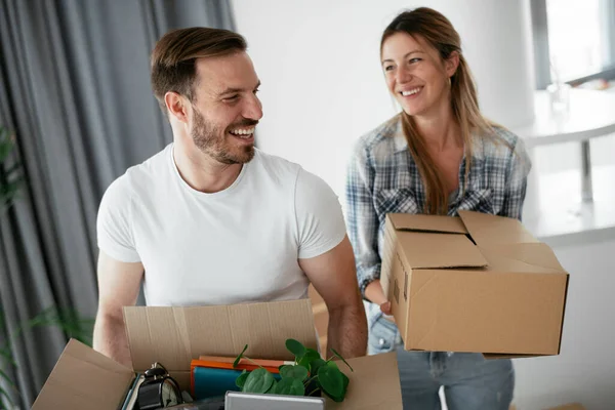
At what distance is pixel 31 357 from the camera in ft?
7.60

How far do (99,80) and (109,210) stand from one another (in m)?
1.03

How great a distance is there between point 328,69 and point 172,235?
1.53 m

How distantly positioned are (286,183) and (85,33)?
1230 mm

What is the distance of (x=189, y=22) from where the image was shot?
235 cm

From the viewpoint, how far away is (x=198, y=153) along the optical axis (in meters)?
1.43

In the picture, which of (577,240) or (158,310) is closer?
(158,310)

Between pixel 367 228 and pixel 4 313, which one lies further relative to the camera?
pixel 4 313

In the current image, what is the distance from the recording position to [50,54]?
87.9 inches

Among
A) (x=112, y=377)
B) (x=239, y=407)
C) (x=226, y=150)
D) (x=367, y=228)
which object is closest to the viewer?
(x=239, y=407)

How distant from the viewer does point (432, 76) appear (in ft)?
5.26

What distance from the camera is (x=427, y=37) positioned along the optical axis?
1604 millimetres

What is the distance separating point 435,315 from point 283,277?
1.18ft

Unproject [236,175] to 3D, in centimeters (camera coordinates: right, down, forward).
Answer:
(-16, -6, 147)

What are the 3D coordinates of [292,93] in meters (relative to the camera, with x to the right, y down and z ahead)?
(-0.06, -0.47, 2.77)

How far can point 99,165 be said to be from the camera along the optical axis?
2352 millimetres

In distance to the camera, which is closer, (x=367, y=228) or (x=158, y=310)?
(x=158, y=310)

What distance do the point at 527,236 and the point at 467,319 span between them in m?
0.26

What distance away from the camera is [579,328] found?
213cm

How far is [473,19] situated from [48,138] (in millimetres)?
1456

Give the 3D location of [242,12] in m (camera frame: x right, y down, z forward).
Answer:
(-0.26, -0.77, 2.66)

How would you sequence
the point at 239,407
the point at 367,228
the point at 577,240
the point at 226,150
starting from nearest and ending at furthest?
1. the point at 239,407
2. the point at 226,150
3. the point at 367,228
4. the point at 577,240

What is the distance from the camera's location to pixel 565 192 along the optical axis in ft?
8.06
